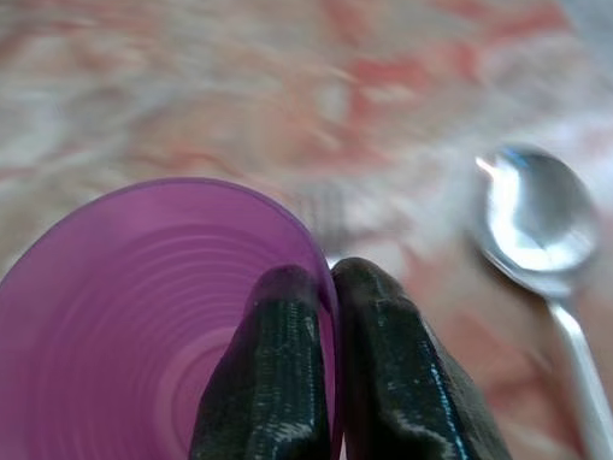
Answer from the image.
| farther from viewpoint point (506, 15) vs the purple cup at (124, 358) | point (506, 15) |
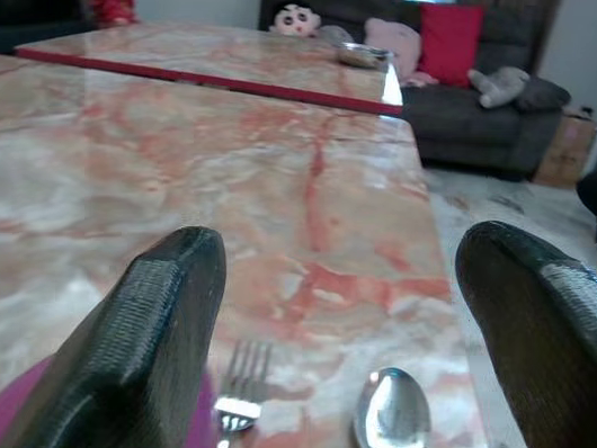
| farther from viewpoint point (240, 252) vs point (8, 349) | point (240, 252) |
